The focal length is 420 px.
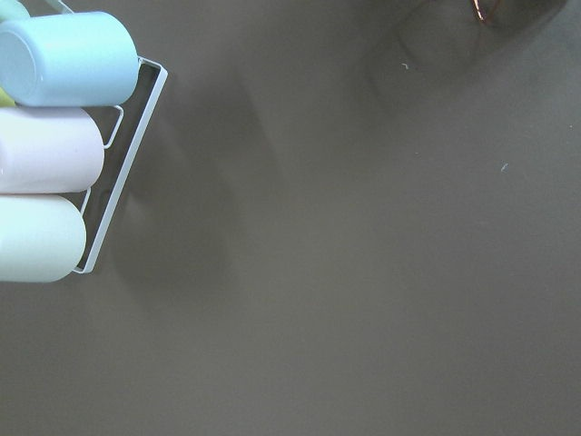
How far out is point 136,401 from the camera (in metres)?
0.429

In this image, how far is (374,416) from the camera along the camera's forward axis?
40.1 centimetres

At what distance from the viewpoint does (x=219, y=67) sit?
0.442m

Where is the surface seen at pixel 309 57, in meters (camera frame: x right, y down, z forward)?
(0.019, -0.166, 0.431)

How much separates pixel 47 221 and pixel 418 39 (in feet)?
1.233

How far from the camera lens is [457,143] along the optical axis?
16.10 inches

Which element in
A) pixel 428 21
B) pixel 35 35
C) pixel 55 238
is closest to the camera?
pixel 35 35

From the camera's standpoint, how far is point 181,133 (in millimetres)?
443

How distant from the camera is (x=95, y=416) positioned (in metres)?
0.433

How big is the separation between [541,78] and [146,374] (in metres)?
0.486

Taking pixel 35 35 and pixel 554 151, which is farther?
pixel 554 151

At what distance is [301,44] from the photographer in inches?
17.05

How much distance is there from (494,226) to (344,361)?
192mm

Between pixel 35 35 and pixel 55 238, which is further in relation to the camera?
pixel 55 238

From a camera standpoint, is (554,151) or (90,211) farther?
(90,211)

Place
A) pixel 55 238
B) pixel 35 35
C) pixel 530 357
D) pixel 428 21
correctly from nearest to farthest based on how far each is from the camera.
pixel 35 35 → pixel 55 238 → pixel 530 357 → pixel 428 21

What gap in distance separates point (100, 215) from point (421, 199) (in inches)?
12.93

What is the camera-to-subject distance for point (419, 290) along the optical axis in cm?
40.4

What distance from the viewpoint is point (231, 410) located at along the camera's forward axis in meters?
0.417

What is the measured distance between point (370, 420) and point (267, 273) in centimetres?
17.0

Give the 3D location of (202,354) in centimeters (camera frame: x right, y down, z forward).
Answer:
(-8.8, 13.5, 42.5)

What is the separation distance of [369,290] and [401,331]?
49 millimetres

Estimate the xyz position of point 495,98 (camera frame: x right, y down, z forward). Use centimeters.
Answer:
(19.7, -11.8, 40.7)
